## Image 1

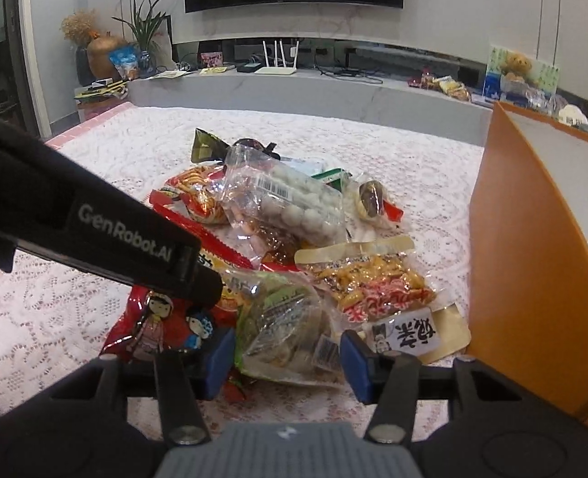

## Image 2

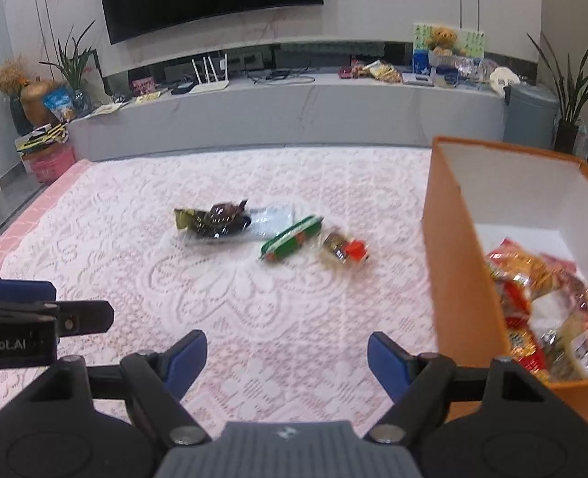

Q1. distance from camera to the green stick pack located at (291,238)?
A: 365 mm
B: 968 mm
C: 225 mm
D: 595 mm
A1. A

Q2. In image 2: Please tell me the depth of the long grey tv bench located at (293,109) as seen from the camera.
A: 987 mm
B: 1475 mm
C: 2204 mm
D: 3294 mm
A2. B

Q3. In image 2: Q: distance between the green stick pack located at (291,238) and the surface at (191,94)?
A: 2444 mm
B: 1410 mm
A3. B

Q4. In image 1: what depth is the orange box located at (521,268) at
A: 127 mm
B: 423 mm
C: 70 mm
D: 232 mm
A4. A

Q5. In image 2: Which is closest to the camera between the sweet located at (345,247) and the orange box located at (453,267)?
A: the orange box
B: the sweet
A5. A

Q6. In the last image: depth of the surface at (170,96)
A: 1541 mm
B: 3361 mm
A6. A

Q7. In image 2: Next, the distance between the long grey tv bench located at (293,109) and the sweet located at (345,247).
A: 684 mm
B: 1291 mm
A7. B

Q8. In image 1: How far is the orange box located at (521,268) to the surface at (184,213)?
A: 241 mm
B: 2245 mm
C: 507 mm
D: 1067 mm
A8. A

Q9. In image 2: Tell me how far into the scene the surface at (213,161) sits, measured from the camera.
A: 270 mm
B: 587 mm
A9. B

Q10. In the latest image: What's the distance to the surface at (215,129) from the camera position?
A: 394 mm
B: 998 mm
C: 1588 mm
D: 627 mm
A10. C

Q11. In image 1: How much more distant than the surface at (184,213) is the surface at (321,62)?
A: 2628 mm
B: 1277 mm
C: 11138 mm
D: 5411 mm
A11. B

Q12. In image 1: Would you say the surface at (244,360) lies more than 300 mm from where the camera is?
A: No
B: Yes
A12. A

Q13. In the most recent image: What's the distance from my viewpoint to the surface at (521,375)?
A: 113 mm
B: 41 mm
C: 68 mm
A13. C

